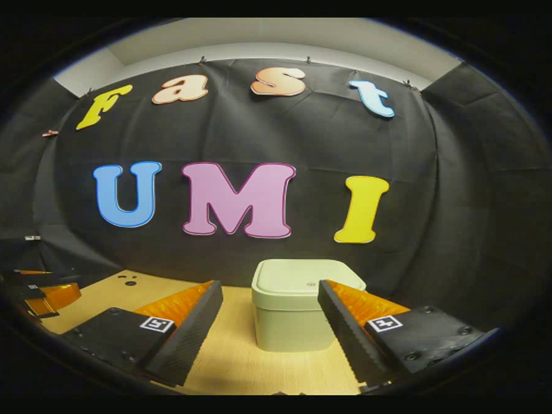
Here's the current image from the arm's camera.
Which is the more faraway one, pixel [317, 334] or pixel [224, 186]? Pixel [224, 186]
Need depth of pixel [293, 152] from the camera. Around 0.600 metres
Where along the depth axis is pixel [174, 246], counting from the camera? Around 0.637 metres
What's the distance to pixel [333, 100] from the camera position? Around 0.600 metres
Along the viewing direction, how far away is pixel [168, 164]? Around 0.575 metres
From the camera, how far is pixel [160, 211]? Around 0.601 metres
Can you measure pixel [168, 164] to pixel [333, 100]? Around 0.642 metres
